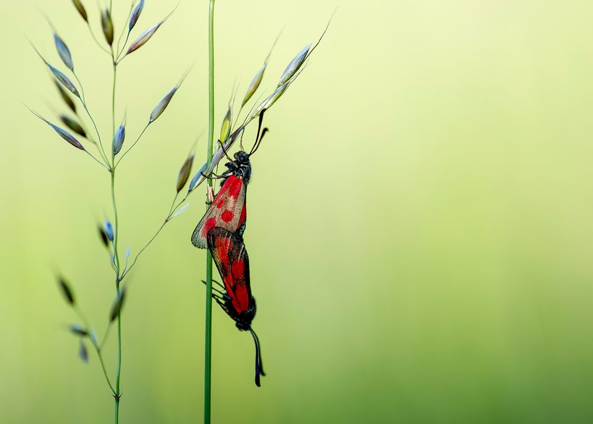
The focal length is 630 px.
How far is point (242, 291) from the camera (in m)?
0.096
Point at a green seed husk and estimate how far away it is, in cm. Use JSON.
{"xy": [254, 84], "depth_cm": 9.2}
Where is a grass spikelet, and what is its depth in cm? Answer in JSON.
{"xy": [60, 132], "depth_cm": 9.4}
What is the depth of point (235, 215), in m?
0.094
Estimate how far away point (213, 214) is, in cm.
9.3
